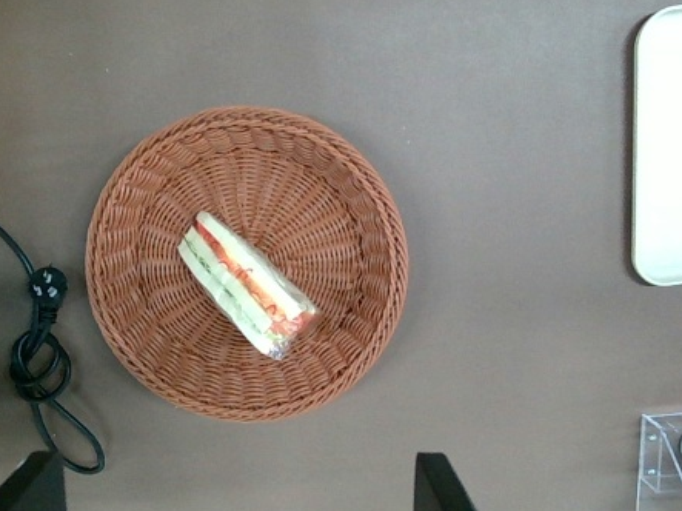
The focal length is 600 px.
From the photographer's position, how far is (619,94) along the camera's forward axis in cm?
59.5

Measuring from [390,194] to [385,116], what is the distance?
9.0 cm

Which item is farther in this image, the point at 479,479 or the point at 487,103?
the point at 479,479

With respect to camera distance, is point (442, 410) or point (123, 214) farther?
point (442, 410)

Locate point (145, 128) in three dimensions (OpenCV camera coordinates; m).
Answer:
(-0.186, -0.121, 0.555)

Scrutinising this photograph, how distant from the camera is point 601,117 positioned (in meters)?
0.60

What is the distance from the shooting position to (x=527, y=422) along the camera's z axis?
2.146ft

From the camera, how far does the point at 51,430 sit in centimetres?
60.2

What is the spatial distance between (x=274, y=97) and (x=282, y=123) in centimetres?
6.4

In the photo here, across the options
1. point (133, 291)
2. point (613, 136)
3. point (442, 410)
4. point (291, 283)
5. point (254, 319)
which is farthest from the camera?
point (442, 410)

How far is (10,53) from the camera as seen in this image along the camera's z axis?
529 millimetres

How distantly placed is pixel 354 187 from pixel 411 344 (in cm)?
18.2

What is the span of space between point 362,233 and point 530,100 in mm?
203

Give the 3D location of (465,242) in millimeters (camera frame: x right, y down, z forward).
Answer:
(123, -13, 608)

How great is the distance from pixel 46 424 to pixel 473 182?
504mm

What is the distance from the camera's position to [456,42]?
1.870ft

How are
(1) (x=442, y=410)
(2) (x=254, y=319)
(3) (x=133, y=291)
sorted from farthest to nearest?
(1) (x=442, y=410), (3) (x=133, y=291), (2) (x=254, y=319)

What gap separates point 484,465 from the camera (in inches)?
25.95

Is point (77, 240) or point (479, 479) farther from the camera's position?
point (479, 479)

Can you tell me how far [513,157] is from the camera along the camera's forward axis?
0.60 m

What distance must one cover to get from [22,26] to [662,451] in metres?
0.78

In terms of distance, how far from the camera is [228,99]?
558 millimetres

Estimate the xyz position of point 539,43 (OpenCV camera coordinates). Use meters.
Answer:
(0.184, -0.197, 0.578)
